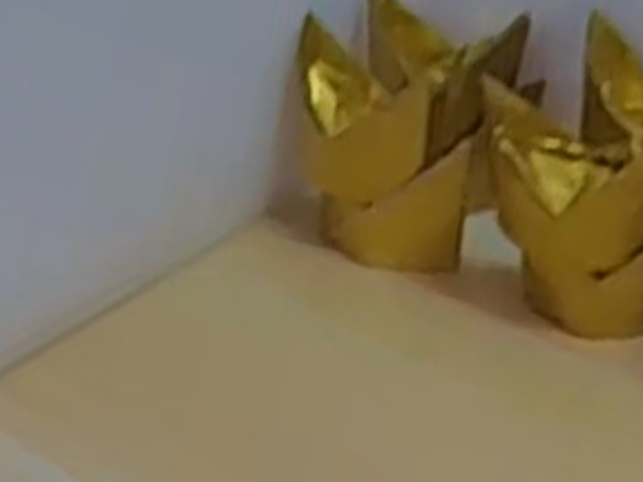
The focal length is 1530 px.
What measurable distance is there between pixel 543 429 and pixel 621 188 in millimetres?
70

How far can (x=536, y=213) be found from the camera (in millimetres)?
440

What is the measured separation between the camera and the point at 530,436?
426 millimetres

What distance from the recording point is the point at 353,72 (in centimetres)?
49.2

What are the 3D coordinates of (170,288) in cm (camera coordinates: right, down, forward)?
(-4.7, 1.5, 47.9)

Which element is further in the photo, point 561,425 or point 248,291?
point 248,291

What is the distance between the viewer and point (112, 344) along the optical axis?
1.485ft

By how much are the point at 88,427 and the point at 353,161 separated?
117 millimetres

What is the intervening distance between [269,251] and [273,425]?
8.0 centimetres

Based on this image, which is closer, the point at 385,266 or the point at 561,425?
the point at 561,425

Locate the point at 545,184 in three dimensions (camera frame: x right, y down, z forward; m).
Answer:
(0.064, -0.016, 0.443)

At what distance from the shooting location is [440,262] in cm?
47.8

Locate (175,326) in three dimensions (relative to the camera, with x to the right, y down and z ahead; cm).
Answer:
(-4.5, 2.6, 46.3)

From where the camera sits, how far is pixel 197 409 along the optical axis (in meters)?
0.436

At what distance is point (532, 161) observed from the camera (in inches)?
17.63

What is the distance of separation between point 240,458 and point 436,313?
0.085 m

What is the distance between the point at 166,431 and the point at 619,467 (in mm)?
123

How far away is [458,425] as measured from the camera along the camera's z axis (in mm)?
432

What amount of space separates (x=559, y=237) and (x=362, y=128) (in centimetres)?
7.0

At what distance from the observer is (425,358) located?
455mm
